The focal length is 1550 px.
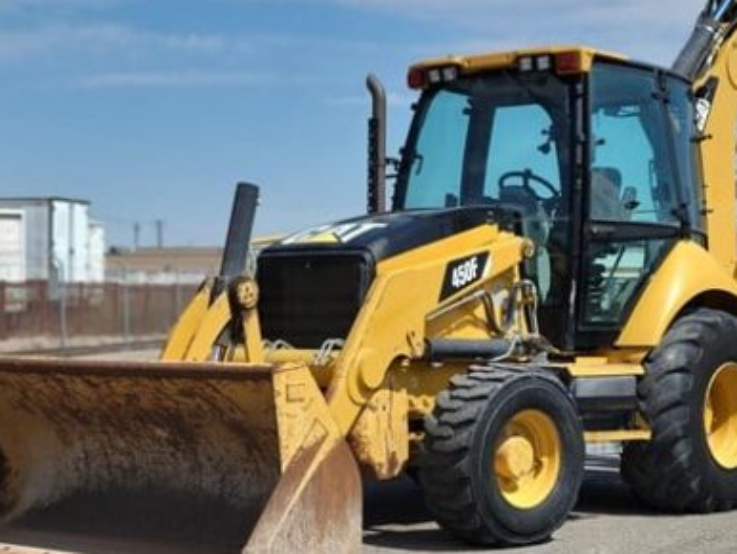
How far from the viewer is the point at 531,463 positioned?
856 cm

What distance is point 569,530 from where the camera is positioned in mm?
9082

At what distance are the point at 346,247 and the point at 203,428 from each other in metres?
1.36

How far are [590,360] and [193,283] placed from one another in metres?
37.1

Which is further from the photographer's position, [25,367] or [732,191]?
[732,191]

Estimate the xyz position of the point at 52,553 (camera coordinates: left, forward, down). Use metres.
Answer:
(1.66, 8.12, 1.45)

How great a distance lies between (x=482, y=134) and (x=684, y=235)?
4.91ft

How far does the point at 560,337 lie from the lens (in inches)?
375

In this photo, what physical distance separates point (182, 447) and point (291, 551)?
1228 mm

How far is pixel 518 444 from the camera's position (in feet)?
27.7

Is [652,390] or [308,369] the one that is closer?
[308,369]

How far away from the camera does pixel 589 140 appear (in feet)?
31.1

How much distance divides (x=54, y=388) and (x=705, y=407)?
3993mm

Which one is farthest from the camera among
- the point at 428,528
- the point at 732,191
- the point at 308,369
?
the point at 732,191

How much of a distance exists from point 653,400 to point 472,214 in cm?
158

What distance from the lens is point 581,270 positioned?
9.47 metres

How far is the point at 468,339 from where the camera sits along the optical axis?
8.85 m

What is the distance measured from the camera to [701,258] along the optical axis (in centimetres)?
1006

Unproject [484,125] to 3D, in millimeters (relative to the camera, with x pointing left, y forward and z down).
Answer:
(-744, 9950, -977)

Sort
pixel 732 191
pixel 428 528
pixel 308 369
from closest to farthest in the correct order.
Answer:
1. pixel 308 369
2. pixel 428 528
3. pixel 732 191

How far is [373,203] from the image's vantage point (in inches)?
403

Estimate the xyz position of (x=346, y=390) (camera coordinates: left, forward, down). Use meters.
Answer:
(0.11, 7.96, 0.58)
